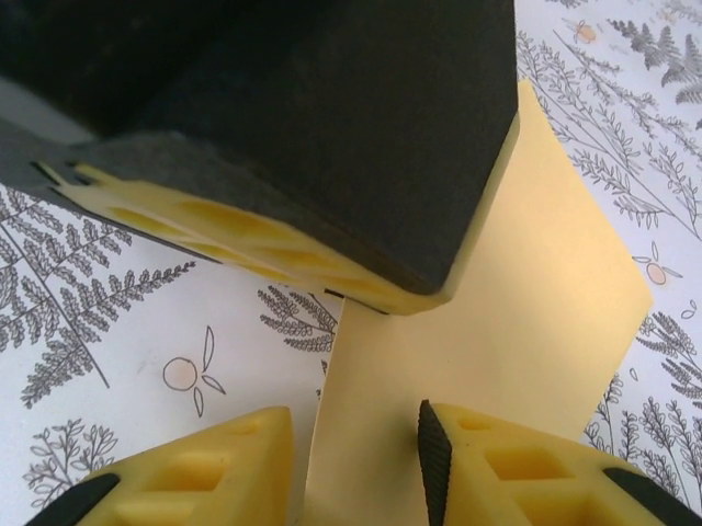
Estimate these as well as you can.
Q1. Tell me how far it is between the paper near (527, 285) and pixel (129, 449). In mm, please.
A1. 115 mm

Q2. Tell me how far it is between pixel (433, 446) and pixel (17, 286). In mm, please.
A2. 106 mm

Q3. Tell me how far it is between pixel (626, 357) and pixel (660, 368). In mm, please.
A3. 14 mm

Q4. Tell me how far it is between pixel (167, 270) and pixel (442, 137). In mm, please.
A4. 96 mm

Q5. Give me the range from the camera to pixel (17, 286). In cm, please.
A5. 10.5 cm

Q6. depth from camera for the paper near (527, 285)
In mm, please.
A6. 129 mm

